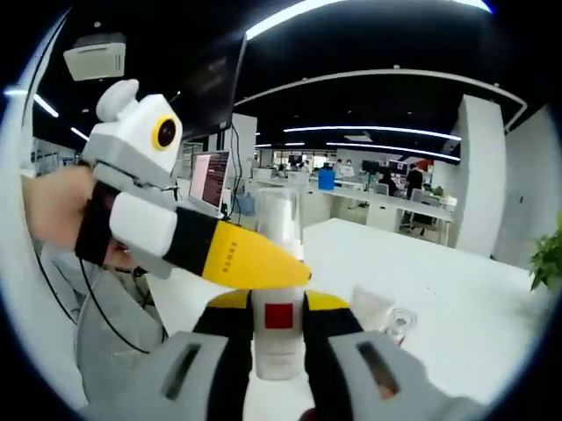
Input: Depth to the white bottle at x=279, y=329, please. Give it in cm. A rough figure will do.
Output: The camera is 9 centimeters from the white bottle at x=279, y=329.
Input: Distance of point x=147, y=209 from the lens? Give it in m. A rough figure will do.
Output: Close to 0.06 meters.
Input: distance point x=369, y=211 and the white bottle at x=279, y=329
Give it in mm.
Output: ~2436 millimeters
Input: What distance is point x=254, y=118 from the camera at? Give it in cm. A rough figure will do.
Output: I'd estimate 468 centimeters.
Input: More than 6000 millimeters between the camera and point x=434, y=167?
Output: No.
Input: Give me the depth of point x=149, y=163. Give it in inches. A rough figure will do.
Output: Looks like 4 inches.
